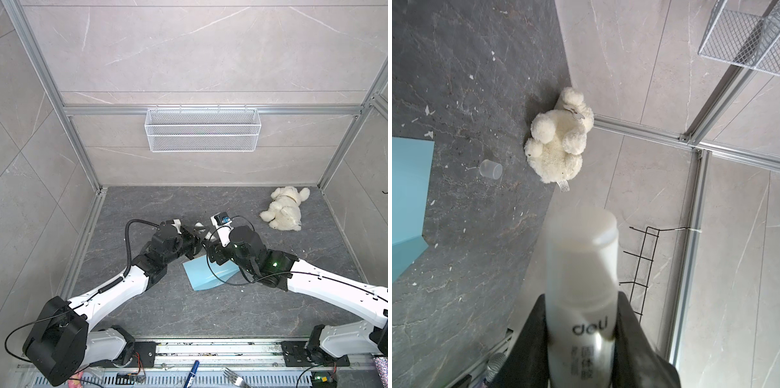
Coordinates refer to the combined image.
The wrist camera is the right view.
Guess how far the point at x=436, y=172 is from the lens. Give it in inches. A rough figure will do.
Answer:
Somewhere near 10 in.
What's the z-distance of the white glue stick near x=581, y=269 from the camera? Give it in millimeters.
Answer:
62 mm from the camera.
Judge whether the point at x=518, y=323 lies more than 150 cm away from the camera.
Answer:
No.
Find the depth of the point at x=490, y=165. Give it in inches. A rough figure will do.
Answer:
Roughly 13 in from the viewpoint.
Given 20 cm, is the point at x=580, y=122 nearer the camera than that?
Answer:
No.
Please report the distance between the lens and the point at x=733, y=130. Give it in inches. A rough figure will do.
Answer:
It's roughly 26 in from the lens.
